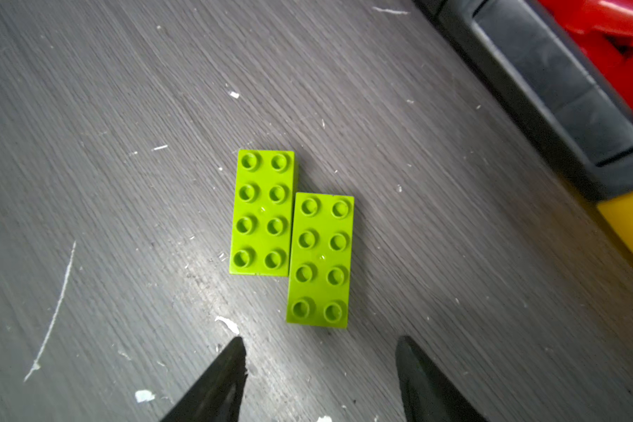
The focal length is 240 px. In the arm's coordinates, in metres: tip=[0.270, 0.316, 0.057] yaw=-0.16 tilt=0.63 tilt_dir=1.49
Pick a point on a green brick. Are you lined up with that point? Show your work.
Green brick: at (317, 305)
Going straight down, the gripper lands at: (323, 328)
Error right in the picture: about -0.003 m
Error up in the picture: about 0.011 m
Picture right, in the arm's axes = (cos(yaw), sin(yaw)) = (cos(-0.16), sin(-0.16)) = (0.987, -0.159)
Picture up, in the arm's axes = (-sin(yaw), cos(yaw)) = (0.159, 0.987)
Move = error right * picture right + error up * picture up = -0.003 * (0.987, -0.159) + 0.011 * (0.159, 0.987) = (-0.001, 0.011) m
New position = tip + move = (0.270, 0.316) + (-0.001, 0.011) = (0.269, 0.327) m
Distance to move = sqrt((-0.001)^2 + 0.011^2) = 0.011 m
Lined up (within 0.02 m)? 0.011 < 0.02, so yes
